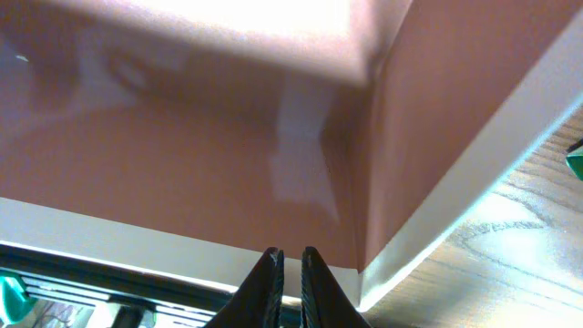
From the lens, the surface at column 279, row 117 is about 173 mm away.
Measured point to point, the surface at column 238, row 278 and the surface at column 279, row 117 are 92 mm apart.
The range offset of the surface at column 287, row 82 beyond the surface at column 238, row 278 is 40 mm.
distance from the surface at column 472, row 254 to the surface at column 150, row 282 is roughly 293 mm
